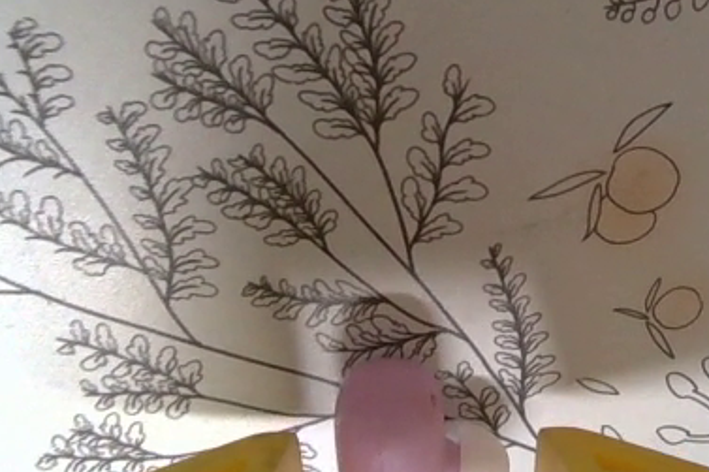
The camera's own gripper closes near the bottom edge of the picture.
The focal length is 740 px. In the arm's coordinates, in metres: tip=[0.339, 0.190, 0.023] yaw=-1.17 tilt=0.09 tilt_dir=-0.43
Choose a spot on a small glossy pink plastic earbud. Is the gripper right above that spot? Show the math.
Small glossy pink plastic earbud: at (409, 461)
Spot straight below the gripper: (420, 461)
Error right in the image ~ -0.002 m
Error up in the image ~ 0.000 m
Image right, in the arm's axes = (cos(yaw), sin(yaw)) = (cos(-1.17), sin(-1.17)) = (0.390, -0.921)
Image up, in the arm's axes = (-sin(yaw), cos(yaw)) = (0.921, 0.390)
Move = error right * image right + error up * image up = -0.002 * (0.390, -0.921) + 0.000 * (0.921, 0.390) = (-0.001, 0.002) m
Goal = tip + move = (0.339, 0.190) + (-0.001, 0.002) = (0.338, 0.192) m
Length of the move = sqrt((-0.001)**2 + 0.002**2) = 0.002 m
Lined up (within 0.02 m)? 0.002 < 0.02, so yes
